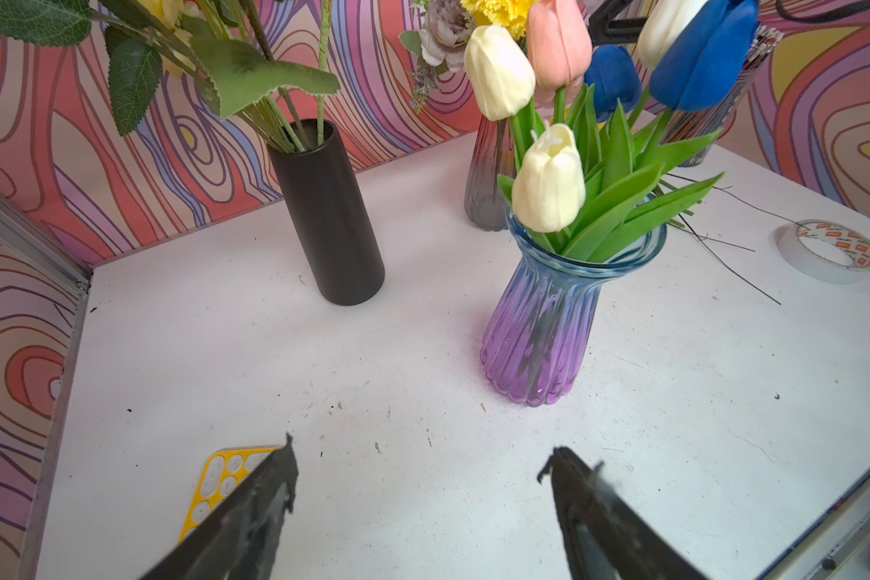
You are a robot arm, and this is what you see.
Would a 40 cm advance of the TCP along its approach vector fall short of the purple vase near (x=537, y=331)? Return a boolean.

False

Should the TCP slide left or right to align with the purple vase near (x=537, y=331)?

right

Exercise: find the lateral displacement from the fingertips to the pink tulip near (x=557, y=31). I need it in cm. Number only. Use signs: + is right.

7.5

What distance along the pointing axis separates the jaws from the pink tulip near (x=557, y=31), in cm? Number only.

15.2

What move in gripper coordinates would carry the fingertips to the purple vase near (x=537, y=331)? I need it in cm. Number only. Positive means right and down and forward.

(10.0, 6.8, 16.5)

